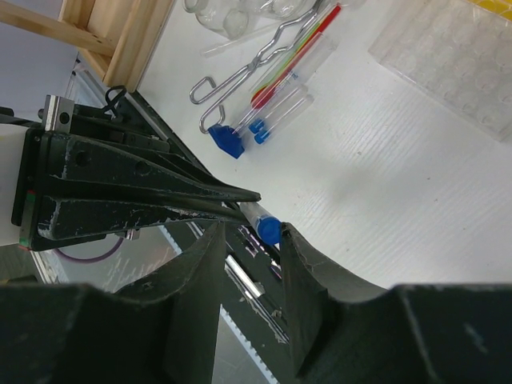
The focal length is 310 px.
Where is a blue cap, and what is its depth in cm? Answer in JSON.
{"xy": [269, 226], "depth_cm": 15.6}
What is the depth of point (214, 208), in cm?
20.4
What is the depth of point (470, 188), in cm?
26.9
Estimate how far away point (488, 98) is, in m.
0.259
